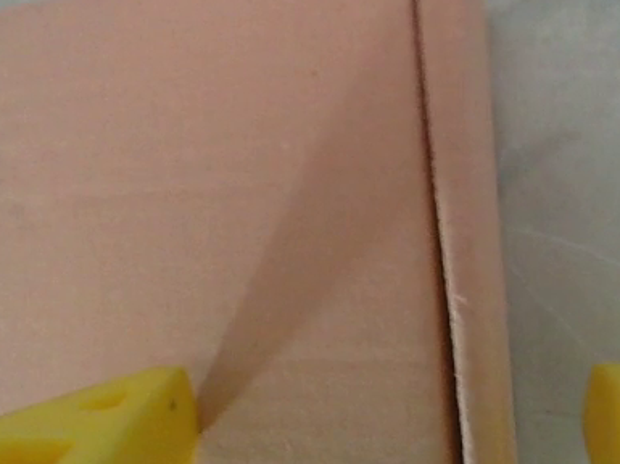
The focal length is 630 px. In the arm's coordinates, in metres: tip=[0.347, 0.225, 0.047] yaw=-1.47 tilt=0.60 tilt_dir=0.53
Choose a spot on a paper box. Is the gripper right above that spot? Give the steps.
Paper box: pixel (160, 223)
Going straight down, the gripper lands at: (387, 398)
Offset right in the image: about -0.036 m
Offset up in the image: about 0.026 m
Image right, in the arm's axes = (cos(yaw), sin(yaw)) = (cos(-1.47), sin(-1.47)) = (0.101, -0.995)
Image up, in the arm's axes = (-sin(yaw), cos(yaw)) = (0.995, 0.101)
Move = offset right * image right + offset up * image up = -0.036 * (0.101, -0.995) + 0.026 * (0.995, 0.101) = (0.022, 0.038) m
Goal = tip + move = (0.347, 0.225) + (0.022, 0.038) = (0.369, 0.263) m
Distance to move = sqrt(0.022^2 + 0.038^2) = 0.044 m
Lined up (within 0.02 m)? 0.044 >= 0.02, so no
